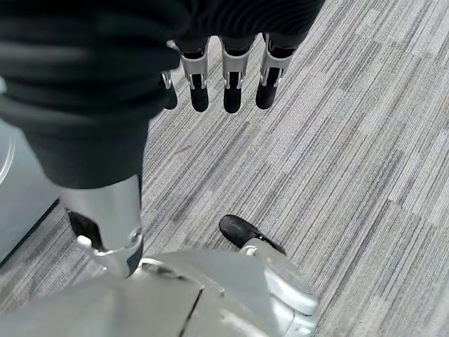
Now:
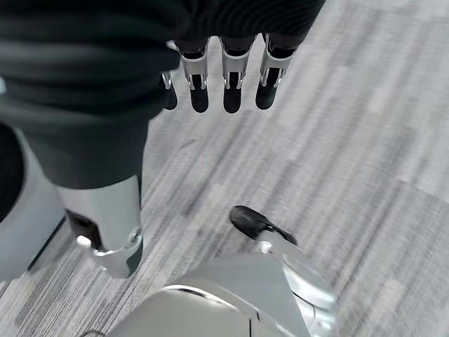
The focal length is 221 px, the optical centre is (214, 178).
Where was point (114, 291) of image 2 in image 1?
hidden
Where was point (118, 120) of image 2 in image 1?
on the gripper
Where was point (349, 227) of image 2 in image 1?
[338, 242]
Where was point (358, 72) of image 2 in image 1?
[350, 95]
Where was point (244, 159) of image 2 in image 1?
[238, 168]
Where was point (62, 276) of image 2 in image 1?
[34, 279]
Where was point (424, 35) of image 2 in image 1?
[413, 66]
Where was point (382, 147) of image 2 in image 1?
[370, 167]
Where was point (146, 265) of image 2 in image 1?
hidden
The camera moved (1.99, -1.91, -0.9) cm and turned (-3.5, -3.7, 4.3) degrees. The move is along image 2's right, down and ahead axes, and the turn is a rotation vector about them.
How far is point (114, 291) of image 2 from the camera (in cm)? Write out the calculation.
Same point in image 1: hidden, so can't triangulate
Estimated depth ≈ 58.1 cm
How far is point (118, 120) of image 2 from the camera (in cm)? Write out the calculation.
Same point in image 1: it moves with the camera, so can't triangulate
Estimated depth ≈ 5.0 cm
